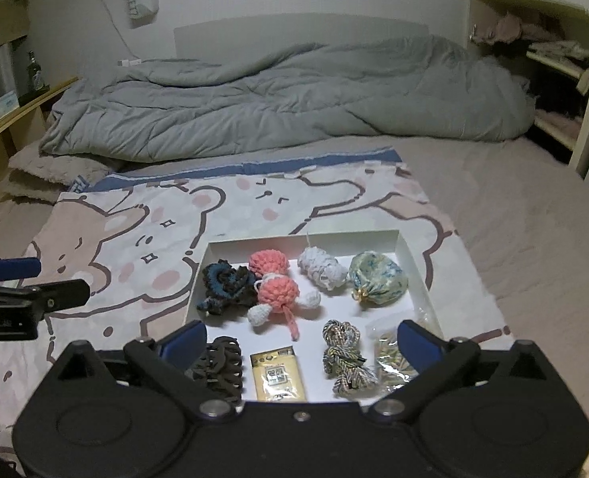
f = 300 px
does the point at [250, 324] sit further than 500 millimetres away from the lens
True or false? False.
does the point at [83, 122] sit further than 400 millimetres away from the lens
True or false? True.
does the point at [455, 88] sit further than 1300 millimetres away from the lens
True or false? False.
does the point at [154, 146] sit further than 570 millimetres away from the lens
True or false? True.
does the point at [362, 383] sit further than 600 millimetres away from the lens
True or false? False.
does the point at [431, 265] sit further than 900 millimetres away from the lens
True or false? False.
